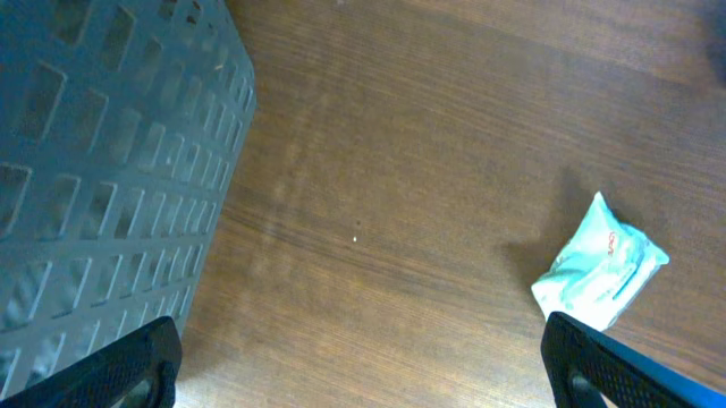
Which way should I jog the tool to line it up with the small teal-and-white Kleenex tissue pack, left or right?
right

Looking at this photo, what's the depth of the small teal-and-white Kleenex tissue pack? Measure in centimeters.
30.5

